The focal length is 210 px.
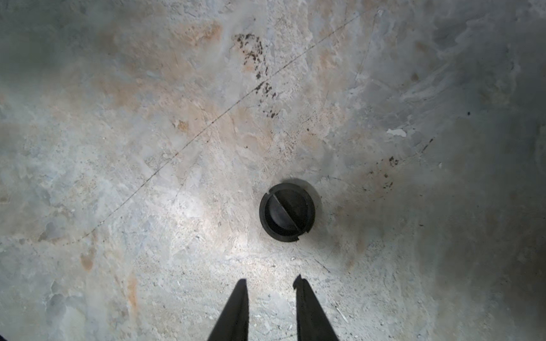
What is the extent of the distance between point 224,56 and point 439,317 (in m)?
0.212

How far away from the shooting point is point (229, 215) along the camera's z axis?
0.485 feet

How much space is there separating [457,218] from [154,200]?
20.2cm

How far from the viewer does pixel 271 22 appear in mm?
140

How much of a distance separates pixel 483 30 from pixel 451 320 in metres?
0.170

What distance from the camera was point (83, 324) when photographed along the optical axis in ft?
0.530

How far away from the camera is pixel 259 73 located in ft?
0.466

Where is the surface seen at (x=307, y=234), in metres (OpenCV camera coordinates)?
(0.023, 0.040, 0.144)

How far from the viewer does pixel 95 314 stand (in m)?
0.161

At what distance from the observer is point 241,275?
0.149 m

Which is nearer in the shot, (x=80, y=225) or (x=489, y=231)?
(x=489, y=231)

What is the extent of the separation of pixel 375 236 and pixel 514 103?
0.366 ft

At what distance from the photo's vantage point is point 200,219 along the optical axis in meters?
0.149

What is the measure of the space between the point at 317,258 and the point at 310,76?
11.3 cm

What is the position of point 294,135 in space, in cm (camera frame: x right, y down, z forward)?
(1.4, -2.2, 14.2)

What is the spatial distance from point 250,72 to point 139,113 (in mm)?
84

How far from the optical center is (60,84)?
154 mm

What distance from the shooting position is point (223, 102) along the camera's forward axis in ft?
0.474

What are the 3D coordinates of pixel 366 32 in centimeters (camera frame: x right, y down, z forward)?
(5.9, -8.1, 13.6)
